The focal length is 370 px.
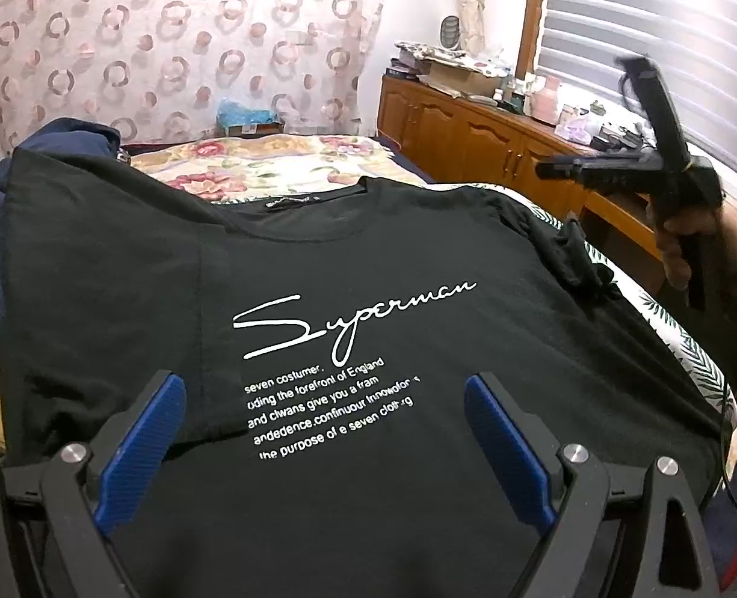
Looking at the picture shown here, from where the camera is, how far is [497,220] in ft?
1.34

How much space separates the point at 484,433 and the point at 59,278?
0.21 meters

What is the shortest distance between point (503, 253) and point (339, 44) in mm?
1998

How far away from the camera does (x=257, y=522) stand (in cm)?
13.9

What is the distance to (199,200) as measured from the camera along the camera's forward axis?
296 millimetres

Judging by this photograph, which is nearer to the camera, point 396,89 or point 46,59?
point 46,59

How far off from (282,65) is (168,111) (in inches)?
26.89

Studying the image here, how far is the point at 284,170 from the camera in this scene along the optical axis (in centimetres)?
113.3

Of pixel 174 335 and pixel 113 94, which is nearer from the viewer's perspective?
pixel 174 335

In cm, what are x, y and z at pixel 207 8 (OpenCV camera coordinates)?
(-78.1, -148.1, 131.6)

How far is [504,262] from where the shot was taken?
345 millimetres

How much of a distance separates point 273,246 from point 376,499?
0.22 metres

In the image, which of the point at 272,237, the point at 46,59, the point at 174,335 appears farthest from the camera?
the point at 46,59

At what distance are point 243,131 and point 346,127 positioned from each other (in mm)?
710

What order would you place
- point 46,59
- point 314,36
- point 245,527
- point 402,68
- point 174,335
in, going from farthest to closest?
point 402,68
point 314,36
point 46,59
point 174,335
point 245,527

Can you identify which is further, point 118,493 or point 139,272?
point 139,272

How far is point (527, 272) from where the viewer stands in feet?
1.11

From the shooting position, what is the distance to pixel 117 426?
74 millimetres

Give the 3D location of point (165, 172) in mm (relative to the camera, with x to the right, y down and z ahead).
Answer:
(-652, -405, 1015)

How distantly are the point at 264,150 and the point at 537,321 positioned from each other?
1.22 meters

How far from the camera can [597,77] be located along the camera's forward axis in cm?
132.0

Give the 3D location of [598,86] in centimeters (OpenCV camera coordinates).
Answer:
(117.7, -99.6, 133.4)

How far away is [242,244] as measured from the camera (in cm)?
29.2
